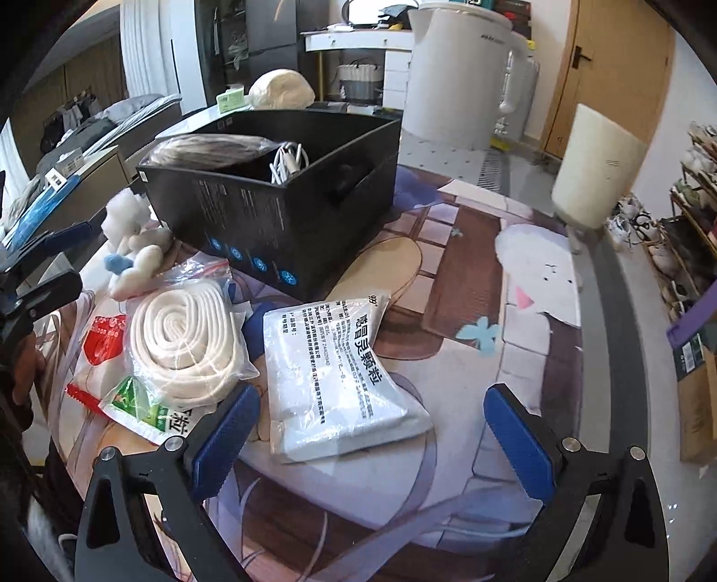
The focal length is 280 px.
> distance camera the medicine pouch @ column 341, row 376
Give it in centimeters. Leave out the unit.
12.1
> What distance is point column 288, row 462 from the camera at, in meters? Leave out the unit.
0.104
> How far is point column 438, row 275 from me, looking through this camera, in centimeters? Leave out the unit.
17.0
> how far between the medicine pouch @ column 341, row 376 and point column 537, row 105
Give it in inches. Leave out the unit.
95.9
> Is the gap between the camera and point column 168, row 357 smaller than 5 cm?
No
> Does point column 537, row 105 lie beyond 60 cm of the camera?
Yes
